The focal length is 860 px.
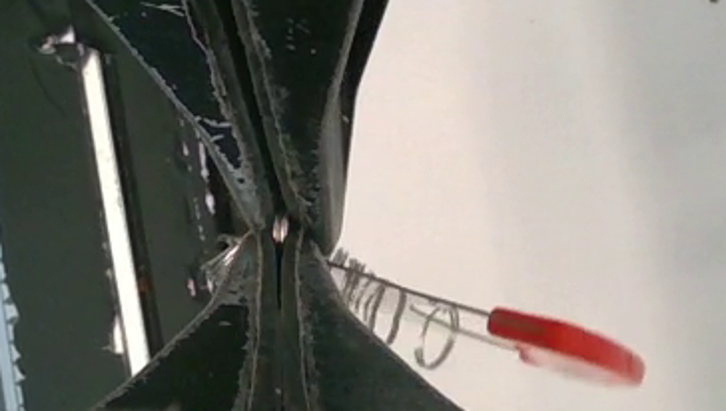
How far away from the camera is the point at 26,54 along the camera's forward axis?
1.503ft

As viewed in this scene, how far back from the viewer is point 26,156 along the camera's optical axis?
45.5 cm

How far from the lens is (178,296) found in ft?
1.49

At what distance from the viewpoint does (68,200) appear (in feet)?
1.49

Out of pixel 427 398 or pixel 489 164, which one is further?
pixel 489 164

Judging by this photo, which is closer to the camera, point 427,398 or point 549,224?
point 427,398

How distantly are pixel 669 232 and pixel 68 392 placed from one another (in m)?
0.33

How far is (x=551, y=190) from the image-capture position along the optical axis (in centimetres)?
46.6

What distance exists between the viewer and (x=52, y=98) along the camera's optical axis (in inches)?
18.00

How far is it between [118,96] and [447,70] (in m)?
0.18

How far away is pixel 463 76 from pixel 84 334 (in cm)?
24.5

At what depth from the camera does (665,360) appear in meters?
0.46

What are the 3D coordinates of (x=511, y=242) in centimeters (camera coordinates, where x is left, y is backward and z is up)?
(-7.7, -46.4, -1.9)

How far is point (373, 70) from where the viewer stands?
47.0cm

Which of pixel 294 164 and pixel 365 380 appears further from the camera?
pixel 294 164

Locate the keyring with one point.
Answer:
[563, 346]

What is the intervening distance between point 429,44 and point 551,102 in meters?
0.07

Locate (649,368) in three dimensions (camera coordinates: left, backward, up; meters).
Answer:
(-0.145, -0.459, -0.082)
